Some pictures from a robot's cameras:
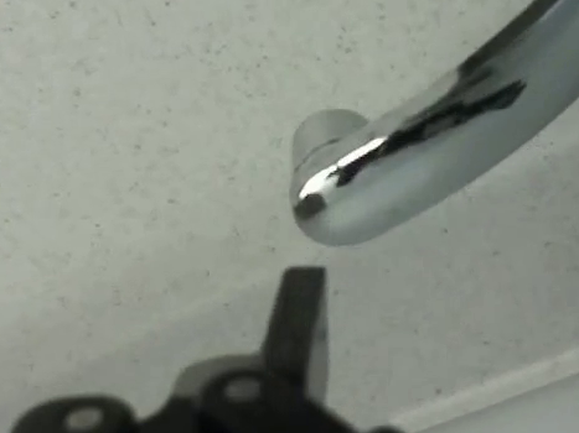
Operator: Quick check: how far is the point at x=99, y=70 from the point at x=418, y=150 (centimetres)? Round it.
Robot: 19 centimetres.
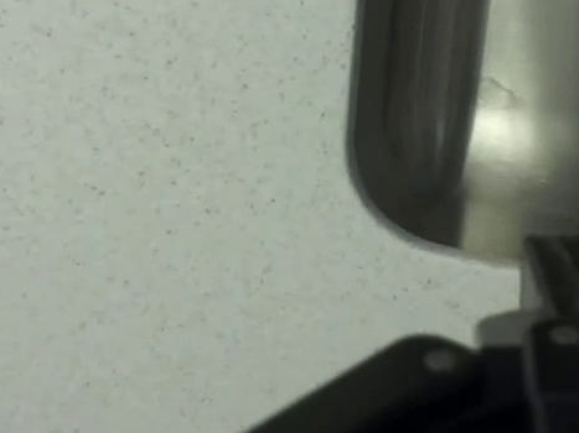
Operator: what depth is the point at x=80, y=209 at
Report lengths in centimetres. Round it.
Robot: 44 centimetres.
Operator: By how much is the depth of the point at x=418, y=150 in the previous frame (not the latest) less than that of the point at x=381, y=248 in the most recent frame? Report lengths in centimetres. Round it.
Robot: 19 centimetres.
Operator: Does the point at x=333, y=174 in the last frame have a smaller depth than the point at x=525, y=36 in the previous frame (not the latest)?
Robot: No.
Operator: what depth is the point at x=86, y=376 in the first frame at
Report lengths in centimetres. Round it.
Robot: 46 centimetres.
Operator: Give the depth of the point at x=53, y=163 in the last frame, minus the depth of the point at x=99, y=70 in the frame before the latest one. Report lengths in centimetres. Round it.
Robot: 9 centimetres.
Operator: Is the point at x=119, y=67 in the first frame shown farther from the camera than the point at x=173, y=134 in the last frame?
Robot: No.
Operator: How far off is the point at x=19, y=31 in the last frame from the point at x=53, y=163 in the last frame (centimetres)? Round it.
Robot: 6 centimetres.
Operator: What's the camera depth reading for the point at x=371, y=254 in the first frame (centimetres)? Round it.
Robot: 39 centimetres.
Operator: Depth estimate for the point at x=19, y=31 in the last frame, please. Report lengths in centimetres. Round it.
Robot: 41 centimetres.
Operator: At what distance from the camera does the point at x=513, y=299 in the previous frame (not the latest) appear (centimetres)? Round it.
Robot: 35 centimetres.
